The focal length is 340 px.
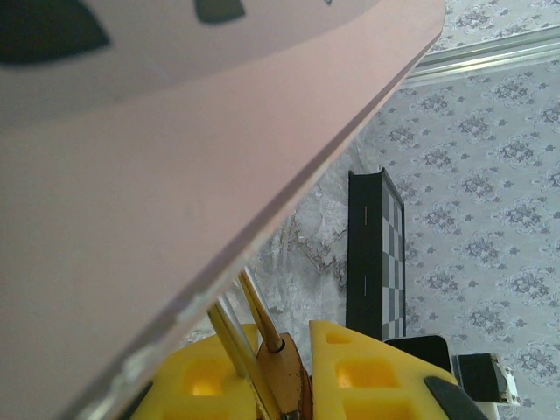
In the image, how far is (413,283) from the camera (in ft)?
2.04

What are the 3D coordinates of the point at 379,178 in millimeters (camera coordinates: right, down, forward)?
(113, -39, 408)

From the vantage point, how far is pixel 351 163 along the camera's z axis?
439 mm

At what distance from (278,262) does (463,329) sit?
0.48 m

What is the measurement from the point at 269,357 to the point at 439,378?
0.04 metres

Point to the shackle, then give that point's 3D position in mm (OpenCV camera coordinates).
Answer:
(226,328), at (-11, 21, 62)

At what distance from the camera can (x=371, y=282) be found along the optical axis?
38.0 cm

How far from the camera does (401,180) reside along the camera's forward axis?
0.67 m

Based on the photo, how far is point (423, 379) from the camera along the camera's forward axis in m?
0.06

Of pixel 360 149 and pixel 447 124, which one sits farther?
pixel 447 124

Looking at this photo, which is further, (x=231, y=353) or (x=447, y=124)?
(x=447, y=124)

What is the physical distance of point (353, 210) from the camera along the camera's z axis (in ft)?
1.34

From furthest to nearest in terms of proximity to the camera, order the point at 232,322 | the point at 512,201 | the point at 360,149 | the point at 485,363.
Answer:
the point at 512,201 → the point at 360,149 → the point at 485,363 → the point at 232,322

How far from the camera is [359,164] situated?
1.552 feet

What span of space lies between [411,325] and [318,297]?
376 mm

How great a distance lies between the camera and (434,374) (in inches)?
2.50

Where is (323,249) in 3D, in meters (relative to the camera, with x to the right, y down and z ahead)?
(0.037, 0.037, 0.328)

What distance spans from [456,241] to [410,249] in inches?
3.09
